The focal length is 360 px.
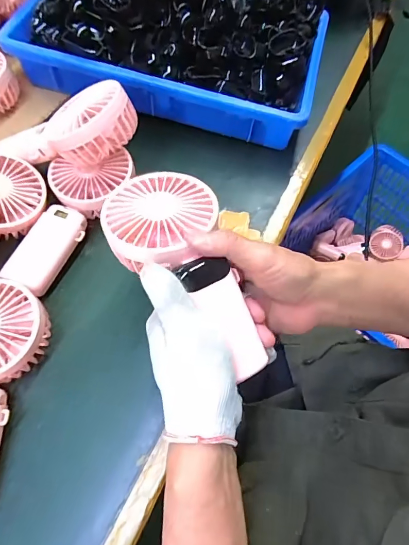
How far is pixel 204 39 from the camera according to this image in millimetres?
443

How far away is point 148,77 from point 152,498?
0.424 m

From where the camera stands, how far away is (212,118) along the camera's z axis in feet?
1.438

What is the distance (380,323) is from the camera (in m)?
0.304

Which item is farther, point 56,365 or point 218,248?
point 56,365

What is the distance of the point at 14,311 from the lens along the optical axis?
319mm

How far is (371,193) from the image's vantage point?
1030mm

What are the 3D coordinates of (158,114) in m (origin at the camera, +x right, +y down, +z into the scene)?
(-0.056, -0.197, 0.464)

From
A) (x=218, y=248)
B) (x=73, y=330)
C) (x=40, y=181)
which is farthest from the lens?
(x=40, y=181)

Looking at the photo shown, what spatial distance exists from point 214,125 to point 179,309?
0.302 meters

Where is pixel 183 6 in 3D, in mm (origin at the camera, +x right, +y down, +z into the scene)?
(-25, -324, 453)

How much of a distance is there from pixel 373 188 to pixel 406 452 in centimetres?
91.3

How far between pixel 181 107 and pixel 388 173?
747mm

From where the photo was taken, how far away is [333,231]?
1.117m

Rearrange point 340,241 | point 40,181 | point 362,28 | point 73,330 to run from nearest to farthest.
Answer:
1. point 73,330
2. point 40,181
3. point 362,28
4. point 340,241

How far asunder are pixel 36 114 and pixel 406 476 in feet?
1.749

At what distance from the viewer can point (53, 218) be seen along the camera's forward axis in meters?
0.379

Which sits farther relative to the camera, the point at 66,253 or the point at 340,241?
the point at 340,241

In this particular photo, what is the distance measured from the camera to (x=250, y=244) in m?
0.250

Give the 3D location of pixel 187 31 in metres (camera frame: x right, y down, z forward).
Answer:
(-0.020, -0.300, 0.462)

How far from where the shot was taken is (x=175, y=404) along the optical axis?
8.92 inches

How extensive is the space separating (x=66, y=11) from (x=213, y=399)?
466mm

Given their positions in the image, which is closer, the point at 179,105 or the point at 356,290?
the point at 356,290
